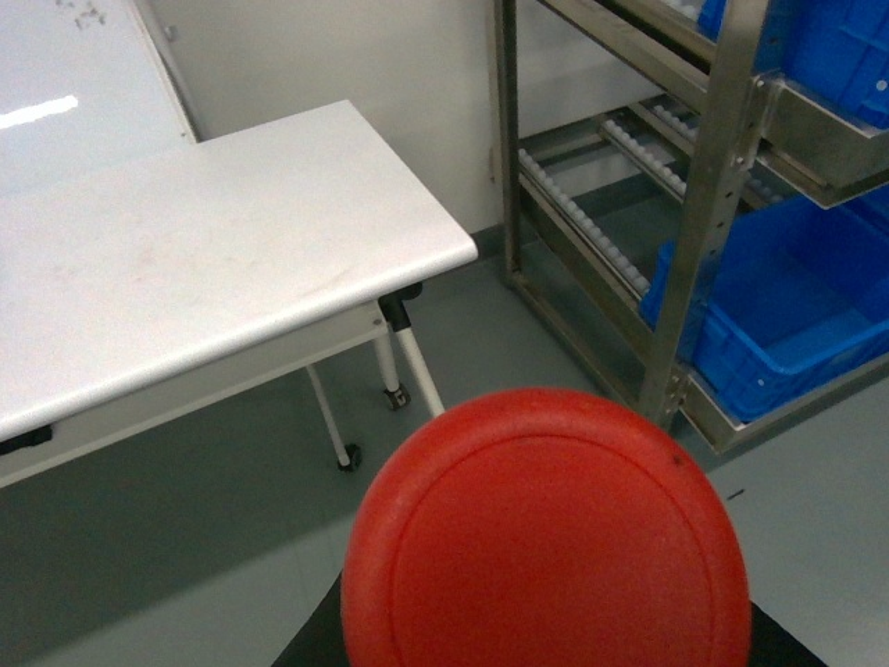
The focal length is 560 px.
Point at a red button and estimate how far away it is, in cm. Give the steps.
Location: (545, 535)
Endpoints: (353, 527), (732, 527)
Apparent span = 732 − 353 = 379 px
Actual span ≈ 4.9 cm
Distance = focal length × actual span ÷ apparent span = 560 × 4.9 ÷ 379 = 7.2 cm
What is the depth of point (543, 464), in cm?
7.2
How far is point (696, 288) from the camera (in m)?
0.89
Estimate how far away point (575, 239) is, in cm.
127.0
